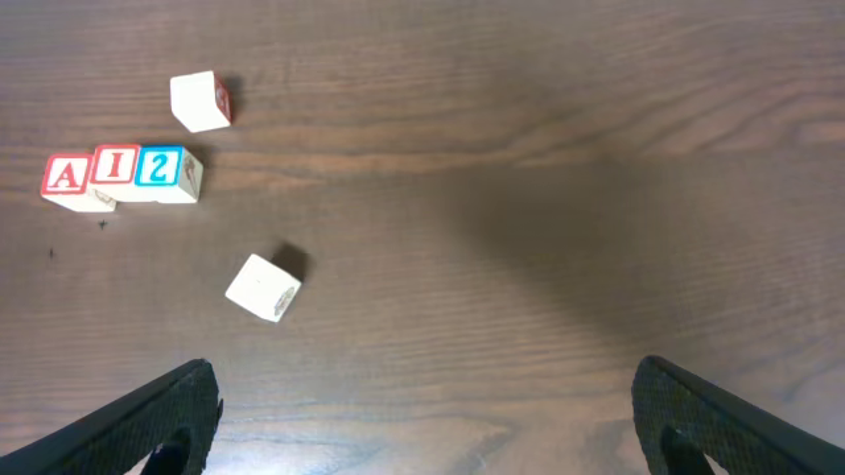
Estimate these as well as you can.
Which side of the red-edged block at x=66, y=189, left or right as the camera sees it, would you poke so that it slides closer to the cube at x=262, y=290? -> left
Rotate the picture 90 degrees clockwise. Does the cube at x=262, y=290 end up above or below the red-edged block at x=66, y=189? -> below
